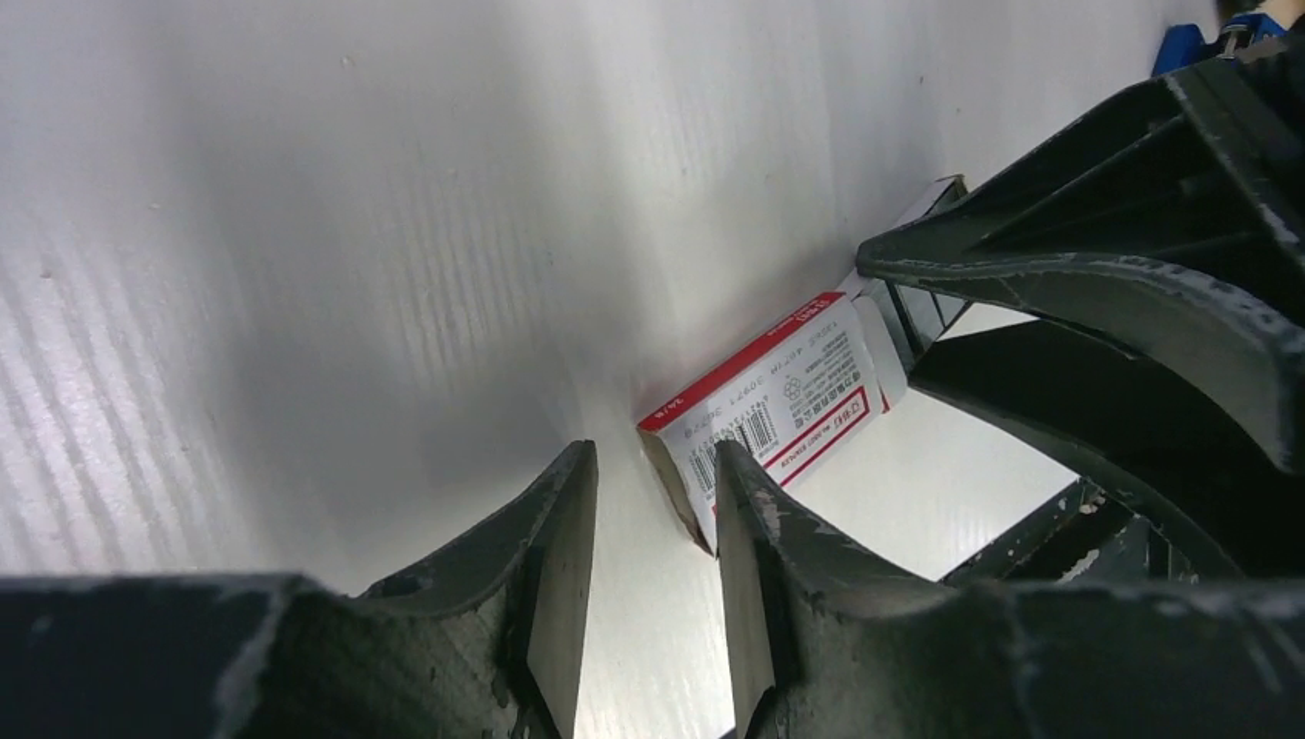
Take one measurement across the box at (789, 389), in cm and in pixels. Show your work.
Actual size ≈ 3.8 cm
Edge pixels: (751, 342), (836, 446)
Size in the image = √((836 − 751)² + (446 − 342)²) = 134 px
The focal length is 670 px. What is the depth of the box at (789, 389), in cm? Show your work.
Distance from the camera = focal length × actual size ÷ size in the image = 670 × 3.8 ÷ 134 = 19.0 cm
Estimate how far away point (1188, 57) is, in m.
0.279
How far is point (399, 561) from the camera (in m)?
0.136
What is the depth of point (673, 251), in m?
0.162
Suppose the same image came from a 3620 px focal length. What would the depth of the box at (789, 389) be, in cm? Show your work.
Distance from the camera = focal length × actual size ÷ size in the image = 3620 × 3.8 ÷ 134 = 102.7 cm
